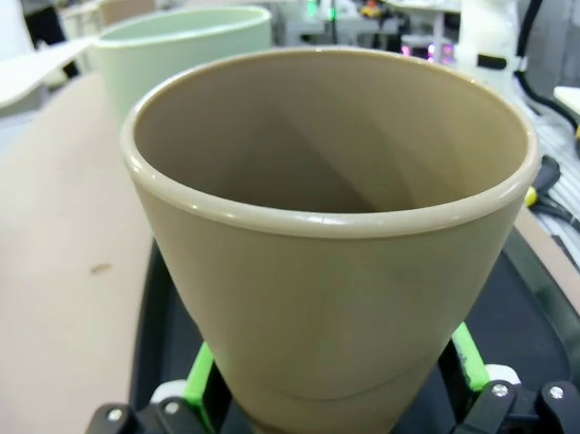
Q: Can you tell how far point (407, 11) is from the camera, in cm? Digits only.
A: 193
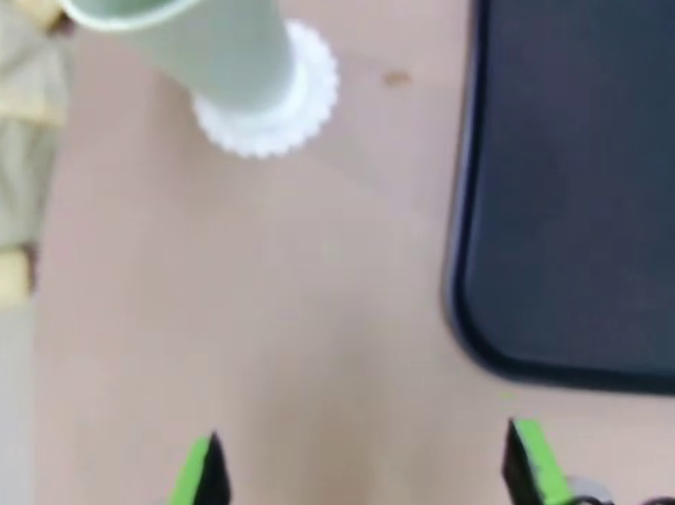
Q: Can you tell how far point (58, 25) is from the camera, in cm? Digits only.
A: 57
